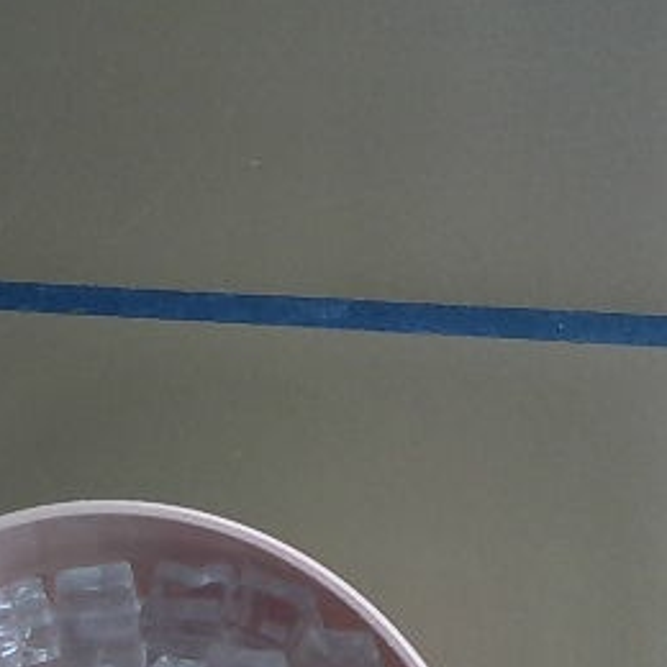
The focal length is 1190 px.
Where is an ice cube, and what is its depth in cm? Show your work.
Position in the image: (19, 619)
Edge pixels: (7, 586), (27, 665)
Apparent span = sqrt((27 - 7)**2 + (665 - 586)**2) = 81 px
Real span ~ 2.4 cm
Depth = focal length * real span / apparent span = 1190 * 2.4 / 81 = 35.3 cm
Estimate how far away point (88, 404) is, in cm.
40.1
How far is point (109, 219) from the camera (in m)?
0.405
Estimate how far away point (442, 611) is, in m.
0.379
